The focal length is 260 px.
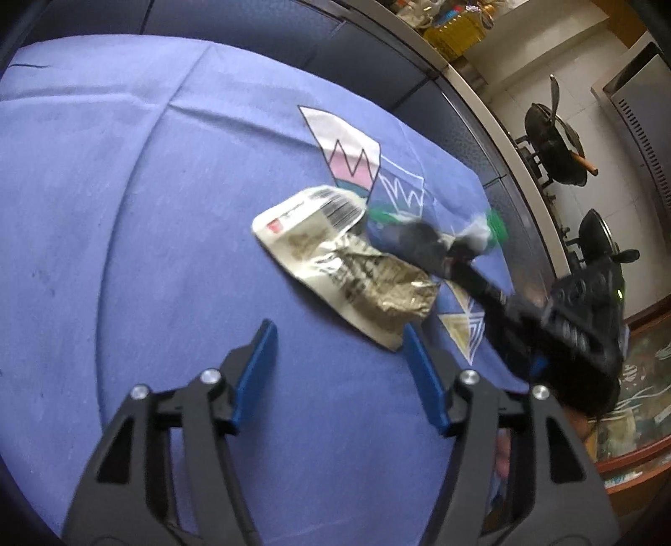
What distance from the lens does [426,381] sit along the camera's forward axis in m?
0.09

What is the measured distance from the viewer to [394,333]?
17.1cm

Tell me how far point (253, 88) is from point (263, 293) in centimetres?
17.0

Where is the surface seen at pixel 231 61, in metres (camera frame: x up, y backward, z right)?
(0.188, -0.166, -0.099)

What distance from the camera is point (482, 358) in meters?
0.24

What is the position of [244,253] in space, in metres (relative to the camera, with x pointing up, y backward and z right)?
(0.007, -0.130, -0.050)

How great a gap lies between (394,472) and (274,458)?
9.4 centimetres

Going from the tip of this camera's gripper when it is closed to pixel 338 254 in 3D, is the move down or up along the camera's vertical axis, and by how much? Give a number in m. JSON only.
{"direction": "up", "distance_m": 0.042}

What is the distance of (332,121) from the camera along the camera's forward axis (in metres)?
0.20

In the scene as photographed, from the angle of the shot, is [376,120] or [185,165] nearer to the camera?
[185,165]

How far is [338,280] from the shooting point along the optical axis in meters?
0.15

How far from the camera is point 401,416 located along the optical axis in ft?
0.52

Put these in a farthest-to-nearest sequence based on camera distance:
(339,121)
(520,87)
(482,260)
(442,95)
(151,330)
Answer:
(520,87) > (442,95) > (482,260) > (339,121) > (151,330)

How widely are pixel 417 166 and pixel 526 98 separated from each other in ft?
3.57

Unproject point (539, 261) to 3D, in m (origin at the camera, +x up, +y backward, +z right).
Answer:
(0.014, -0.519, 0.512)

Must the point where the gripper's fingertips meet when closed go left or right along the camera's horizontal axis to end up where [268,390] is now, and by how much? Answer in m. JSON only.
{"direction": "left", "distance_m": 0.034}

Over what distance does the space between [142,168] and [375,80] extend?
0.69 m

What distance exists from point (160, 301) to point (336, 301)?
3.77 inches

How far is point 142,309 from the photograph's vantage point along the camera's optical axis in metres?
0.09

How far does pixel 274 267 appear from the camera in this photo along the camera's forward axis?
13.8 cm

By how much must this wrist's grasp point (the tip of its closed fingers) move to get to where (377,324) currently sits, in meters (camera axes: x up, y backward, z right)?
(-0.002, -0.034, 0.025)

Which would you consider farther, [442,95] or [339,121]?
[442,95]

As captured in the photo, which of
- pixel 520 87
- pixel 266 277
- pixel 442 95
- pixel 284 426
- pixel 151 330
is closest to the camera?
pixel 151 330

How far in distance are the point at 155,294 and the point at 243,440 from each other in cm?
7.7

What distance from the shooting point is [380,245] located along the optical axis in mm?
169

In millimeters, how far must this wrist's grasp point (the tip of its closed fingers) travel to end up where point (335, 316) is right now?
24

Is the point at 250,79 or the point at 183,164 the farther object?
the point at 250,79
